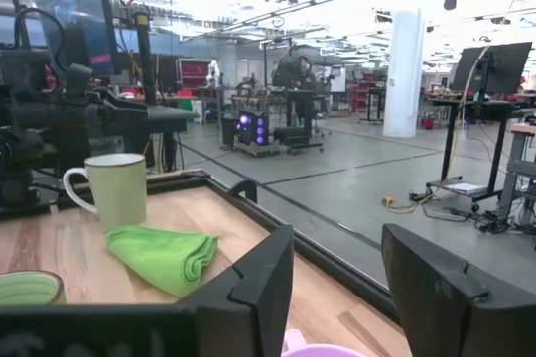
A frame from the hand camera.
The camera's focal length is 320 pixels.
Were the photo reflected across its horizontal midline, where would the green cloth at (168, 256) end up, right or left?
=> left
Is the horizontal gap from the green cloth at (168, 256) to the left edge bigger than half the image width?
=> no
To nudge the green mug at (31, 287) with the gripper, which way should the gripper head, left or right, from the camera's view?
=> left
